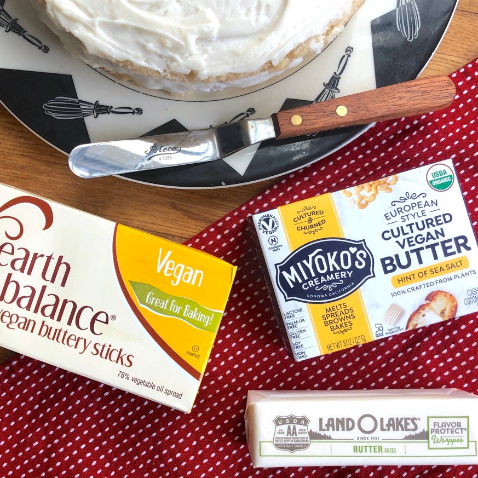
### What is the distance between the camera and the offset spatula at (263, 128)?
Approx. 34.7 centimetres.

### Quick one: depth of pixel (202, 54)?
Approx. 30.9 centimetres.

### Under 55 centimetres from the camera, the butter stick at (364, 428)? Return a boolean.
True

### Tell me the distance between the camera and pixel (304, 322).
Approx. 36.0 centimetres.

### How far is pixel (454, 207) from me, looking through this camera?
Approx. 35.9 centimetres.

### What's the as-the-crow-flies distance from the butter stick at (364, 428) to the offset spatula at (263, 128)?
Approx. 16.1 centimetres.

